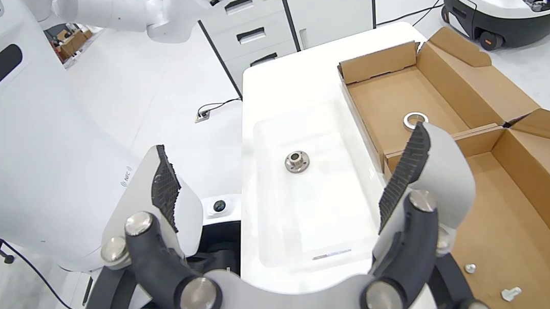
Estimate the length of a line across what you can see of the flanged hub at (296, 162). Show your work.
True size ≈ 5.6 cm
Endpoints: (285, 168), (308, 156)
Apparent size = sqrt((308 - 285)^2 + (168 - 156)^2) = 26 px
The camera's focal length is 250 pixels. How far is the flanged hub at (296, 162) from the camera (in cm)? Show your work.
Distance from the camera = focal length * true size / apparent size = 250 * 5.6 / 26 = 53.8 cm
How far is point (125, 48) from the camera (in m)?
3.599
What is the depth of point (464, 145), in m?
0.432
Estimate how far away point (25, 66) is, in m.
0.301
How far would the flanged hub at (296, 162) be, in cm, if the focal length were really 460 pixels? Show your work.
Distance from the camera = focal length * true size / apparent size = 460 * 5.6 / 26 = 99.1 cm
